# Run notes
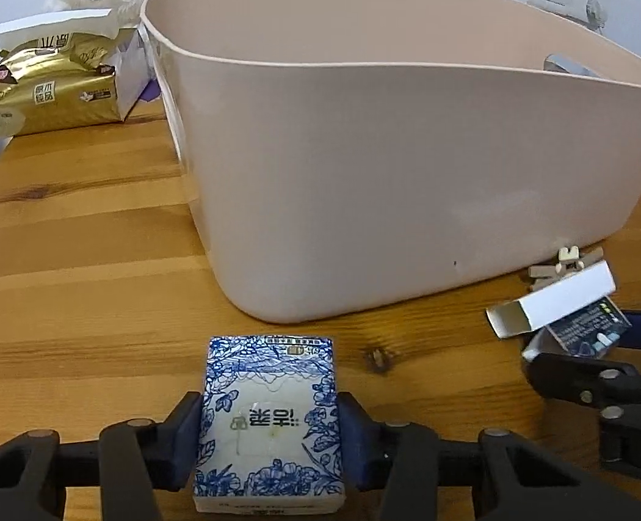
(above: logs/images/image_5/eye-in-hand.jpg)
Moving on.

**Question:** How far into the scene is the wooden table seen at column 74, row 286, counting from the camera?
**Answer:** 209 millimetres

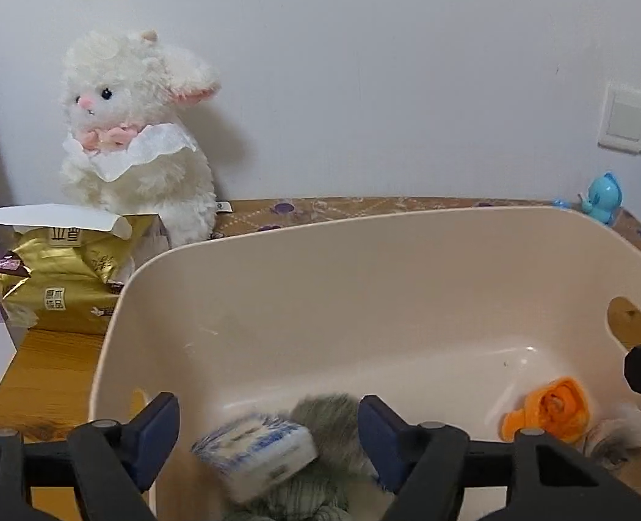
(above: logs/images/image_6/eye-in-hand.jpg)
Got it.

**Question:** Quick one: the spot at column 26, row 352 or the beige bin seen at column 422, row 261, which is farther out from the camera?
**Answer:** The spot at column 26, row 352

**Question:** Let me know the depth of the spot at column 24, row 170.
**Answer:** 483 millimetres

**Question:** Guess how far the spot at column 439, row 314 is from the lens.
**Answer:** 301 millimetres

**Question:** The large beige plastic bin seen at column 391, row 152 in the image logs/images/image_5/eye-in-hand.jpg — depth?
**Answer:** 137 millimetres

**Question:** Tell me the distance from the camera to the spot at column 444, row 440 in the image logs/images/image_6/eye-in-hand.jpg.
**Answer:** 95 millimetres

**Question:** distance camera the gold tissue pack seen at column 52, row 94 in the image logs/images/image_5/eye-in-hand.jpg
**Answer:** 316 millimetres

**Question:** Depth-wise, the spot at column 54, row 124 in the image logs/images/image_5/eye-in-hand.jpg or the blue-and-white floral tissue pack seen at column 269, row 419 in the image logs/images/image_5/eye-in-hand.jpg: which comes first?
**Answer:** The blue-and-white floral tissue pack seen at column 269, row 419 in the image logs/images/image_5/eye-in-hand.jpg

